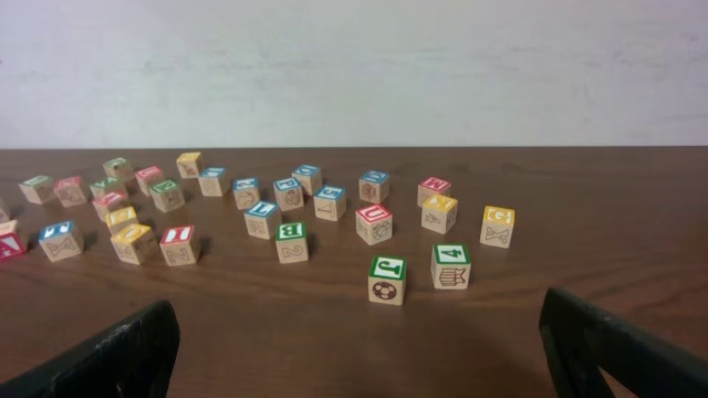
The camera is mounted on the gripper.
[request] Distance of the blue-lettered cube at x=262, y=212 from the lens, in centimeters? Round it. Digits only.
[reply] 41
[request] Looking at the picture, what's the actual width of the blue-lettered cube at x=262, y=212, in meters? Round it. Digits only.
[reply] 0.04
